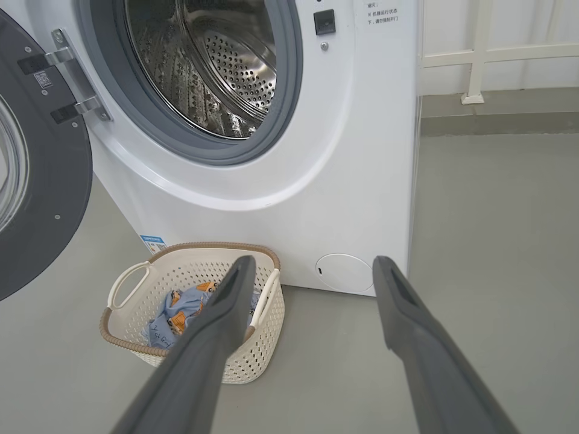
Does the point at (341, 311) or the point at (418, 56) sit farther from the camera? the point at (341, 311)
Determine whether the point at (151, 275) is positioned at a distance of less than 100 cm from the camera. yep
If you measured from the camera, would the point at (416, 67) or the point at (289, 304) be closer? the point at (416, 67)
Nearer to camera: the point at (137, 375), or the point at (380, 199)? the point at (380, 199)
